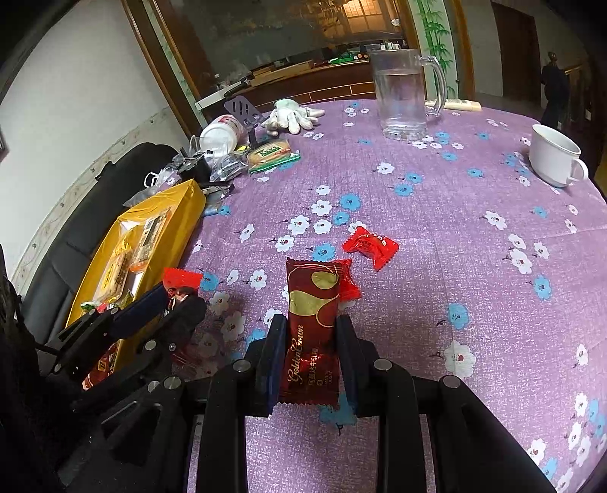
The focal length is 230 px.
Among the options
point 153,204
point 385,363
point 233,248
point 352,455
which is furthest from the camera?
point 153,204

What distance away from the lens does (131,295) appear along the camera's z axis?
19.3 cm

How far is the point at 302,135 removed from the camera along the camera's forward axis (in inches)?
15.86

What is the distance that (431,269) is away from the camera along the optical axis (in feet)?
0.538

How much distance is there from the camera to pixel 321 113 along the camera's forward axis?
1.403ft

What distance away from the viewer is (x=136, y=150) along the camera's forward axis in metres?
1.005

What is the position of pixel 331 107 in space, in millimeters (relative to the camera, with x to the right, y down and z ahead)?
(50, -352, 451)

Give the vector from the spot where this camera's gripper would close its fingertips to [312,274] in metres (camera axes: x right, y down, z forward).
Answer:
(0.001, -0.029, 0.003)

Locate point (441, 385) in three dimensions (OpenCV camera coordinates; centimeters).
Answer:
(4.6, 4.3, 6.2)

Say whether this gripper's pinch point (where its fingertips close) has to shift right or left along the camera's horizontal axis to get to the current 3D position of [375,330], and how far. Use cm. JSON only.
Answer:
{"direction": "right", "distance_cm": 4.4}

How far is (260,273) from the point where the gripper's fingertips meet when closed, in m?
0.095

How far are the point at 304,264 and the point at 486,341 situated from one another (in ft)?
0.441

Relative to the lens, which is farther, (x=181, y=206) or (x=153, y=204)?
(x=153, y=204)

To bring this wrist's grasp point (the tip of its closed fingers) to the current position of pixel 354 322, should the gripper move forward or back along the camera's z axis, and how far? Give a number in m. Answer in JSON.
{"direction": "forward", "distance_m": 0.029}

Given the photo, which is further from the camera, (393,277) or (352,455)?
(393,277)

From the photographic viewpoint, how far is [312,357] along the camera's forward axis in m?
0.111

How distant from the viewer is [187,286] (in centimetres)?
13.2

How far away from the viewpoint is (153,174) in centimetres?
105.4

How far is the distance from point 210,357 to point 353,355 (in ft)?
0.439

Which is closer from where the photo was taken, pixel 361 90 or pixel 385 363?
pixel 385 363

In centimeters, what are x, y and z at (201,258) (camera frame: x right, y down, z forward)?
(-12.3, -0.3, 24.6)

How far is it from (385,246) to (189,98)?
1.731m

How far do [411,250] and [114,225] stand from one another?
1.617 feet

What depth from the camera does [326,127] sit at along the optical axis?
0.392 metres

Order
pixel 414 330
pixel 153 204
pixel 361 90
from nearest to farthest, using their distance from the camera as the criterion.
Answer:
1. pixel 414 330
2. pixel 153 204
3. pixel 361 90

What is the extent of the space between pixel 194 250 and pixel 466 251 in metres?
0.289
